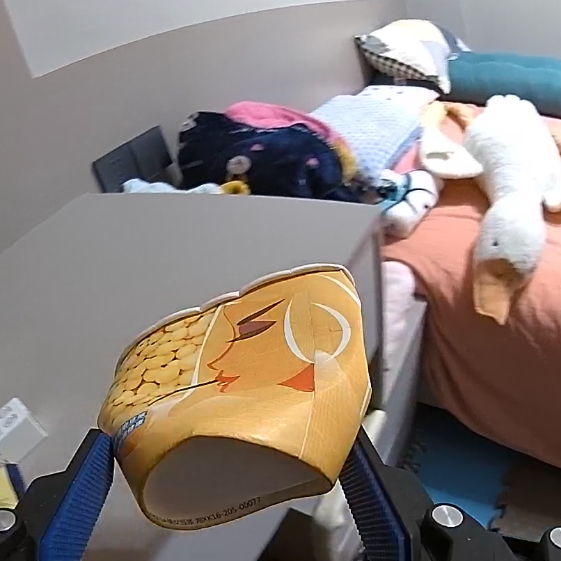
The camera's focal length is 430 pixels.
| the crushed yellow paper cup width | 2.8 inches. |
